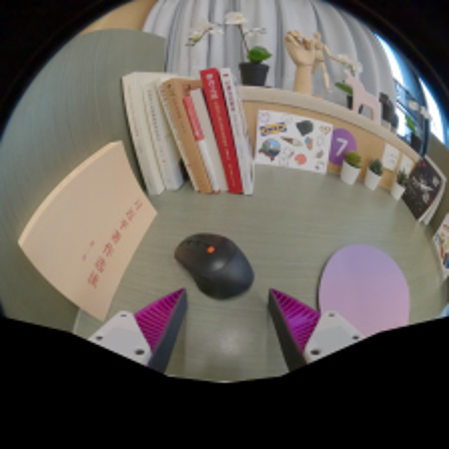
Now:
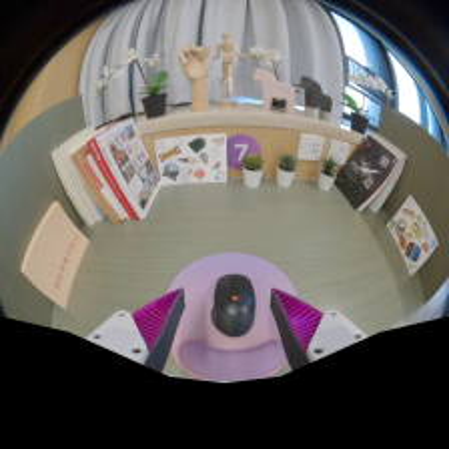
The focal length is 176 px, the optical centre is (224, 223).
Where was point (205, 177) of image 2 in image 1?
[306, 164]
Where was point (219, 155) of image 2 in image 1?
[323, 144]
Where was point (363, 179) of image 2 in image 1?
[422, 194]
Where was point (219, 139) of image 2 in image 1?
[326, 128]
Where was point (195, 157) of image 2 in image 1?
[300, 140]
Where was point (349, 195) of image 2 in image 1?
[412, 206]
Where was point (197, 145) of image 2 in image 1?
[304, 128]
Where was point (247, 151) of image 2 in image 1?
[346, 147]
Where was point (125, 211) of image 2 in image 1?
[225, 179]
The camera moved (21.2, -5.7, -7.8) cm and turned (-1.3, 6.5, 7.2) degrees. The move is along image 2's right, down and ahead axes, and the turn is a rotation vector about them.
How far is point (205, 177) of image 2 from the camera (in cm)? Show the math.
Same point in image 1: (306, 164)
Lens distortion: too large to triangulate
Depth by eye ≈ 52.4 cm
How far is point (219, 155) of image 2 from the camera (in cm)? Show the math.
Same point in image 1: (323, 144)
Lens distortion: too large to triangulate
Depth by eye ≈ 48.6 cm
